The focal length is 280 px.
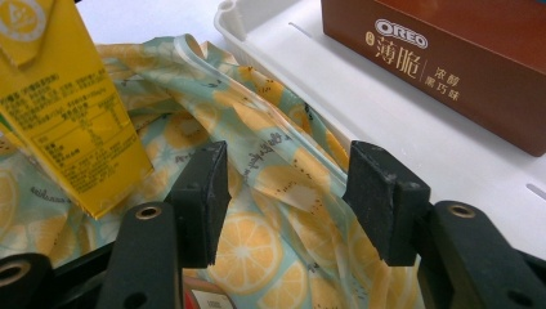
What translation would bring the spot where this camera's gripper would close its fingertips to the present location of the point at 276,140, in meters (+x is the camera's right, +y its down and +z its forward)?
(-0.007, -0.012, 0.013)

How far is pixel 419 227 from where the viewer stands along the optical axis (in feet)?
0.225

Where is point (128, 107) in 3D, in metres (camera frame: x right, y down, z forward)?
(-0.112, -0.036, 0.216)

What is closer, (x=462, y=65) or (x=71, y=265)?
(x=71, y=265)

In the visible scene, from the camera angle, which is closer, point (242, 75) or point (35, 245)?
point (35, 245)

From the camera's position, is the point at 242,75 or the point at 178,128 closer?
the point at 242,75

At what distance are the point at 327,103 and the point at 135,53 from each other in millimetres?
139

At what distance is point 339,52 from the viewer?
24.6 cm

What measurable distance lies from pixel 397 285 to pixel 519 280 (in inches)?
2.06

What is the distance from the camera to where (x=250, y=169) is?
6.02 inches

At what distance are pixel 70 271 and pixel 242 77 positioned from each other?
0.582 feet

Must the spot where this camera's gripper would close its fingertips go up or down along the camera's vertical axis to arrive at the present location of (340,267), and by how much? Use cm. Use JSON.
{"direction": "down", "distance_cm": 4.9}

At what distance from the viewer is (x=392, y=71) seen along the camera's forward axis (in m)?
0.219

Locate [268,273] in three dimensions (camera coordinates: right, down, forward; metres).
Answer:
(-0.002, 0.072, 0.169)

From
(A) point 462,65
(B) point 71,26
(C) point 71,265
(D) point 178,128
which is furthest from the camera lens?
(D) point 178,128

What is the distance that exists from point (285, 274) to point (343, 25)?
0.642 feet

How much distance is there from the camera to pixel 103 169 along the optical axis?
13.9cm

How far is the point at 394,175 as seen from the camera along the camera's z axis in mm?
73

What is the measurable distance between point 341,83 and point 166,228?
199 millimetres

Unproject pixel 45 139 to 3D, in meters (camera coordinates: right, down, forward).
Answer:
(-0.092, -0.006, 0.113)

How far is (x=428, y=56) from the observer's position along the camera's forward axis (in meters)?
0.181

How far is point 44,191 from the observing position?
16.9 cm

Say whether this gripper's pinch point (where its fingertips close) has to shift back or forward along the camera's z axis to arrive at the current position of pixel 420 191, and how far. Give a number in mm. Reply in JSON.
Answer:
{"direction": "back", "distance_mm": 45}

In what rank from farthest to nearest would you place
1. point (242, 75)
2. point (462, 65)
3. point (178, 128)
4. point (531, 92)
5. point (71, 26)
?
point (178, 128) → point (242, 75) → point (462, 65) → point (531, 92) → point (71, 26)

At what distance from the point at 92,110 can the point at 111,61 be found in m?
0.081

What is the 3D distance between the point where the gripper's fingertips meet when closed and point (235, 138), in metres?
0.051

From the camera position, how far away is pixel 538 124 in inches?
6.05
